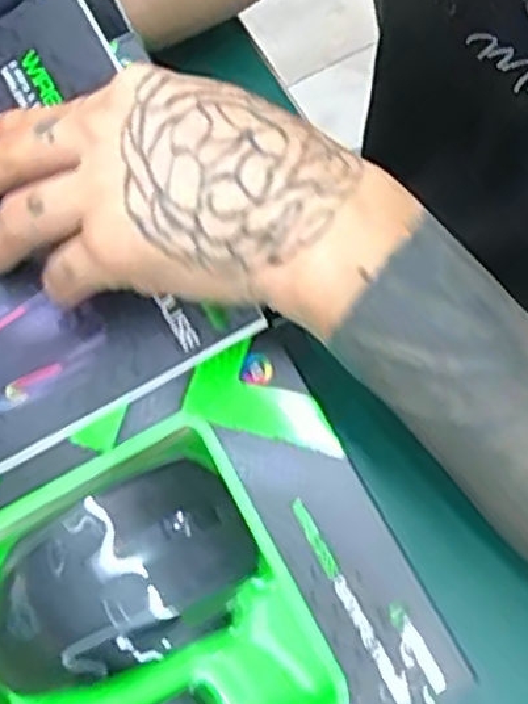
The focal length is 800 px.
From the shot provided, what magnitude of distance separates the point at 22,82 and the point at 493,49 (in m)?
0.19

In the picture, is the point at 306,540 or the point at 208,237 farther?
the point at 306,540

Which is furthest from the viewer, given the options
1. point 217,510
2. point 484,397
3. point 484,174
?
point 217,510

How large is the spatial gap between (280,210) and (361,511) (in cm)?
11.6

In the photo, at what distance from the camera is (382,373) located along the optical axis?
0.852 feet

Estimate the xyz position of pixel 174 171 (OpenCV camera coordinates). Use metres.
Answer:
(-0.027, -0.056, 0.261)

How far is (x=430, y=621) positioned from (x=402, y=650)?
0.01m

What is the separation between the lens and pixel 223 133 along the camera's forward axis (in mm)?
266

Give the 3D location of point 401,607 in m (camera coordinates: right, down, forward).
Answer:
(0.050, 0.093, 0.282)

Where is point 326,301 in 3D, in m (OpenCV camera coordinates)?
(0.020, -0.016, 0.252)

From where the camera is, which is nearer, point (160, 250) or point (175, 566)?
point (160, 250)

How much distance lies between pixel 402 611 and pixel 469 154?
0.556 feet

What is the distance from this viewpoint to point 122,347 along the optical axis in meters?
0.32

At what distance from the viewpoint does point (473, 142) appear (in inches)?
11.38

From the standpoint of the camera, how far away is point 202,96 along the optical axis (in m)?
0.27

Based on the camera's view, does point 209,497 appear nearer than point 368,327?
No

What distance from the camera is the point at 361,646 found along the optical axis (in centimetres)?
28.0

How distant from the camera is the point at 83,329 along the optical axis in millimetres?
325

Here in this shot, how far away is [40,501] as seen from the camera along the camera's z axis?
317 mm

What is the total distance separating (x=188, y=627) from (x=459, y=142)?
0.701 feet

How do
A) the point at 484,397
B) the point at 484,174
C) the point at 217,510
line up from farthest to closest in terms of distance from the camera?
the point at 217,510 > the point at 484,174 > the point at 484,397

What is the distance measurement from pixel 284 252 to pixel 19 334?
0.13 m

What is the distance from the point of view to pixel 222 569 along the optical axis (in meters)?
0.32
